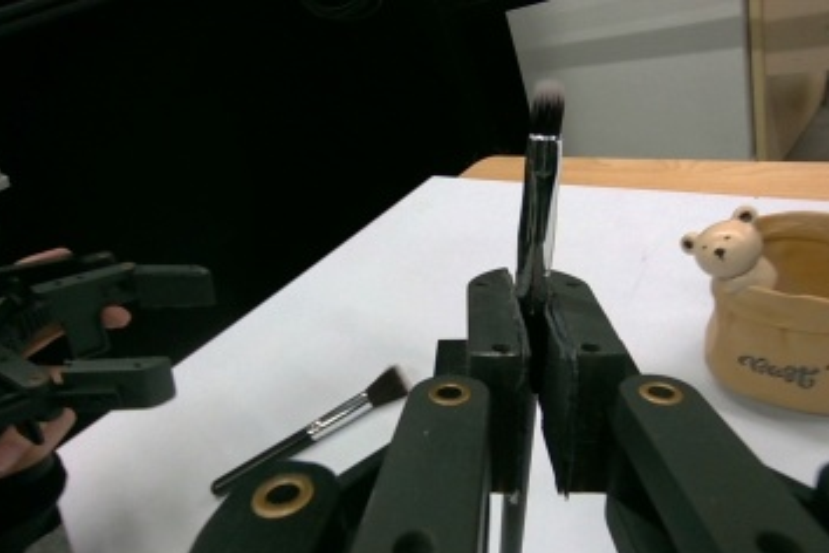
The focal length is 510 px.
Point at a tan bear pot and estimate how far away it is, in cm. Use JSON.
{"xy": [811, 310], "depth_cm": 20.9}
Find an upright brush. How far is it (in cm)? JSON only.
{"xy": [542, 176], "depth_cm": 9.2}
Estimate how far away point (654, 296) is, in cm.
35.5
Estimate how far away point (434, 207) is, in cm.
60.5
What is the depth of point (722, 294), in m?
0.237
